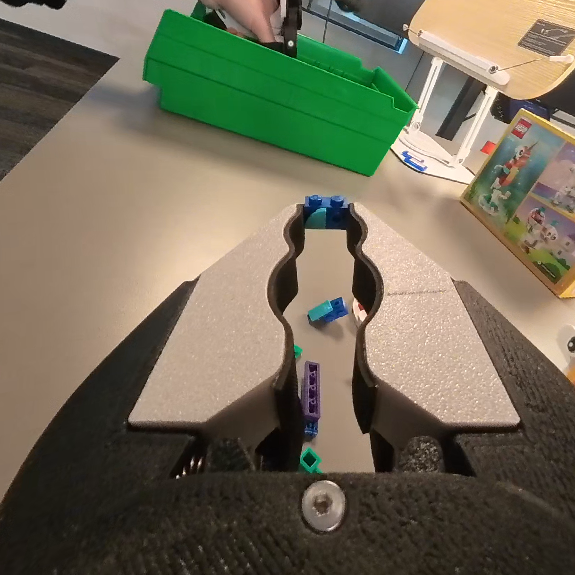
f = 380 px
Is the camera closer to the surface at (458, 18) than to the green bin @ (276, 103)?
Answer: No.
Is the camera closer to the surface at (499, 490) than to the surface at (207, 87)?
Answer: Yes.
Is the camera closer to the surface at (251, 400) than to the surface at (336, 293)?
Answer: Yes.
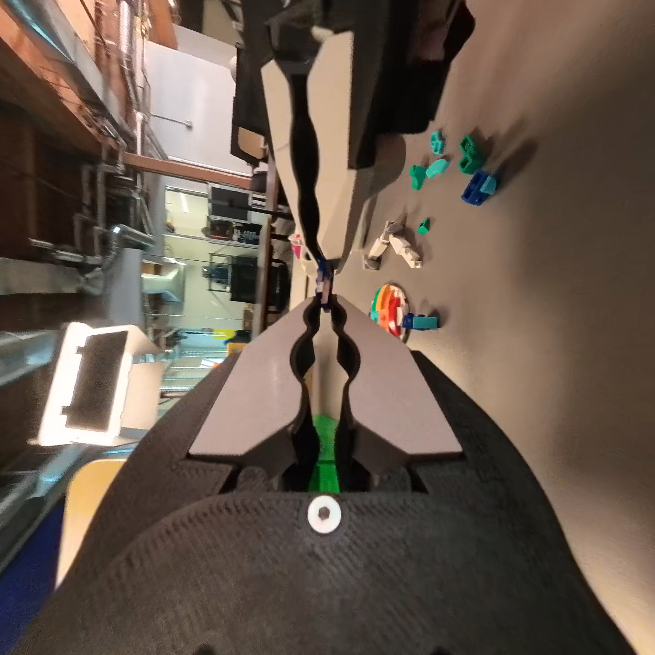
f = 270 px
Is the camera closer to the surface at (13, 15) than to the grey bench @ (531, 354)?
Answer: No.
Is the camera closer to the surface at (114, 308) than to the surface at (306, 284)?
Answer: No.
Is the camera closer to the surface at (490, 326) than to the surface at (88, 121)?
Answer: Yes.
